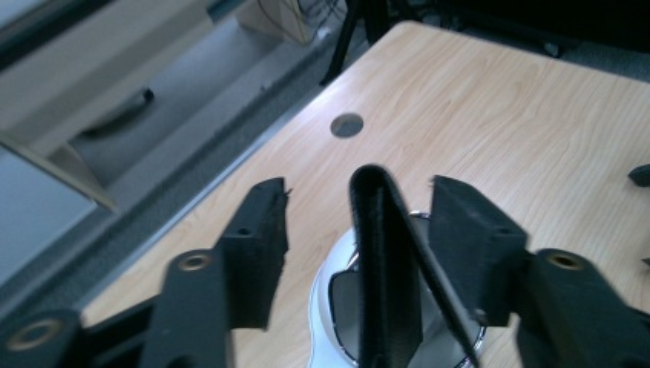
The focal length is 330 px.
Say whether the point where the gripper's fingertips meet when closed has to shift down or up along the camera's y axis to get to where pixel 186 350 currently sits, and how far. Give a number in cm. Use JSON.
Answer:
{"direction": "down", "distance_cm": 1.6}

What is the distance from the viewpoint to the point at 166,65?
121.1 centimetres

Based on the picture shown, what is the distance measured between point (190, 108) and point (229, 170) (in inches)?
18.88

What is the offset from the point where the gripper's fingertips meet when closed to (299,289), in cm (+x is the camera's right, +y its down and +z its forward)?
(-3.8, 10.8, 25.3)

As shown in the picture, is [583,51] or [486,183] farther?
[583,51]

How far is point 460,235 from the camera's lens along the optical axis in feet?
0.275

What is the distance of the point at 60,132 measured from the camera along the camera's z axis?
109.1 cm

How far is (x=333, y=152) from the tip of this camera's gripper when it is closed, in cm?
35.1

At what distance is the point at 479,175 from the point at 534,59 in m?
0.217

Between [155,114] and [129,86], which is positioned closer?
[129,86]

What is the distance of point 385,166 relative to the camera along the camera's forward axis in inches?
16.79

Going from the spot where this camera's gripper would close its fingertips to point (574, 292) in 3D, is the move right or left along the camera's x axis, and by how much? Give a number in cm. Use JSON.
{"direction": "right", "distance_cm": 3.3}

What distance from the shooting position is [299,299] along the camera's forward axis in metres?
0.359

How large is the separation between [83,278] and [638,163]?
151.0 cm

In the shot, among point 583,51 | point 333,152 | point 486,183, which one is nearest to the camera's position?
point 486,183

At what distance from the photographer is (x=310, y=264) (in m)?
0.379

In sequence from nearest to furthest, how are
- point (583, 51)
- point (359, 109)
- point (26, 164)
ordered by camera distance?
point (359, 109)
point (26, 164)
point (583, 51)

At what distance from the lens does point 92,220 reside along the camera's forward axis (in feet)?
4.246

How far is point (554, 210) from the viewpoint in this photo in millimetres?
346

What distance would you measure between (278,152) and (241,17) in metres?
1.595

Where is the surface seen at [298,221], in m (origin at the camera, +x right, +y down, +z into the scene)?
(-0.034, 0.046, 0.414)

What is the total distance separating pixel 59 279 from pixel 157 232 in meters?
0.400

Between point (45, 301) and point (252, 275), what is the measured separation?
5.011 feet

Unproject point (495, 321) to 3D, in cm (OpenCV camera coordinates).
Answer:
(3.9, 3.1, 7.6)

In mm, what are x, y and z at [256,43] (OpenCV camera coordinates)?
(-355, -728, 1717)

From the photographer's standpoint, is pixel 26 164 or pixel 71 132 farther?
pixel 71 132

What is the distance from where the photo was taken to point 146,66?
3.816ft
